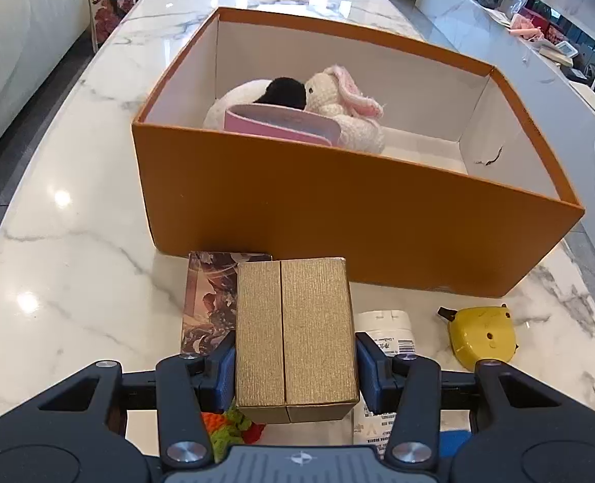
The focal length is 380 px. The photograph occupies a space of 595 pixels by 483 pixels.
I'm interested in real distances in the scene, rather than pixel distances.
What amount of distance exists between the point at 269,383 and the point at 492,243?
0.627 ft

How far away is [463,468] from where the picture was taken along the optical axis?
1.99 inches

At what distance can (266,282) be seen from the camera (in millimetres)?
132

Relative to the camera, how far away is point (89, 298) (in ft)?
0.760

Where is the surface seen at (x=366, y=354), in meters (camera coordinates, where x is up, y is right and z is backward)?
(-0.036, 0.022, -0.115)

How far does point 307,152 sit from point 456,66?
0.217 metres

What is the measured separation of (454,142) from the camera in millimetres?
372

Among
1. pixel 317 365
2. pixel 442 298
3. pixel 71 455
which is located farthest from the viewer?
pixel 442 298

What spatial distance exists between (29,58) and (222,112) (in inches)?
31.69

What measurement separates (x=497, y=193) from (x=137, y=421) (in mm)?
255

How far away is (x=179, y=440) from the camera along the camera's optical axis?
0.062m

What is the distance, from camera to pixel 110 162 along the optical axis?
30.2 centimetres

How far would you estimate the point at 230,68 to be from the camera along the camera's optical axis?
31.8 cm

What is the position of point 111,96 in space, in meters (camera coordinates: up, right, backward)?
(0.156, -0.199, -0.349)

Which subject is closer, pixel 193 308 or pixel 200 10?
pixel 193 308

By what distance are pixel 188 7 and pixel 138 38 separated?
14.9 centimetres

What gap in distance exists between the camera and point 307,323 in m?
0.123

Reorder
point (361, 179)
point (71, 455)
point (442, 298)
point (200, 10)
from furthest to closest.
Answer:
point (200, 10), point (442, 298), point (361, 179), point (71, 455)

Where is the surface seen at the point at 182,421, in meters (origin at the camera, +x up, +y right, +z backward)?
(-0.037, -0.024, -0.068)

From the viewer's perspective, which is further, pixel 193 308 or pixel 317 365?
pixel 193 308

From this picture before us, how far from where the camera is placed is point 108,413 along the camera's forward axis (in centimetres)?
6.9

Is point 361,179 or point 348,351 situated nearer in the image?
point 348,351

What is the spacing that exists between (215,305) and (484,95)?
12.28 inches
